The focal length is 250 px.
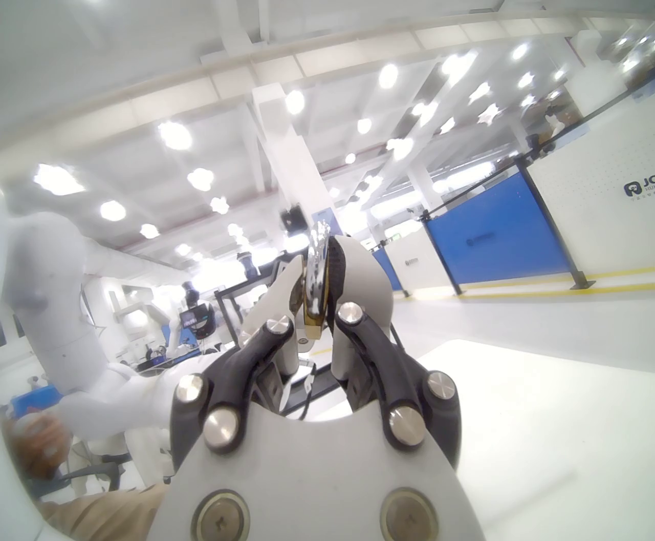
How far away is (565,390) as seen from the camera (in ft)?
1.121

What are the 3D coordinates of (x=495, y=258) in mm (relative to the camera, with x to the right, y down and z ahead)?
(1863, -35, 2584)

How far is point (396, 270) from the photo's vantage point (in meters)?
4.498

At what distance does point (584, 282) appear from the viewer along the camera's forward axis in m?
1.845

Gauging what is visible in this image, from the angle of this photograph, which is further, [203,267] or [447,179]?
[203,267]

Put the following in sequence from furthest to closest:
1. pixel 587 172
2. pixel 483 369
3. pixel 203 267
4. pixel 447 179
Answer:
1. pixel 203 267
2. pixel 447 179
3. pixel 587 172
4. pixel 483 369

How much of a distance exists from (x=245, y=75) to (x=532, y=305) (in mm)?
3501

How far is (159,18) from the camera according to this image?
2.083 metres

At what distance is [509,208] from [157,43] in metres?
3.775

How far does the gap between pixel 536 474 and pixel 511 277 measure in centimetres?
284.1

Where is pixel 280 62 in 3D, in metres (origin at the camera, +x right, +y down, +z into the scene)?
(-0.444, -2.134, 2.560)

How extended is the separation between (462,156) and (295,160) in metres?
4.845

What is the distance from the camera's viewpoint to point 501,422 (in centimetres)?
34.8

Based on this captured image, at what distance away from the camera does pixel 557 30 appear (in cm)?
319.9

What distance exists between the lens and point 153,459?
1.236 meters

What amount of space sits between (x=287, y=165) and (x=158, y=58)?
1725mm

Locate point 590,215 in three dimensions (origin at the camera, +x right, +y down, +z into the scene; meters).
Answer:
(1.949, -0.333, 1.642)

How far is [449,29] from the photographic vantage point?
114.57 inches

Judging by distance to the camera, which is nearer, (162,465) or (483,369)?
(483,369)

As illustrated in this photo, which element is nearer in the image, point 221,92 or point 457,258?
point 221,92

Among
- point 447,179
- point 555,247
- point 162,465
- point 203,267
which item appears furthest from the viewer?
point 203,267

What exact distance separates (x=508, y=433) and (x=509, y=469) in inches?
2.41

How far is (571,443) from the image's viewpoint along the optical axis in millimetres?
262
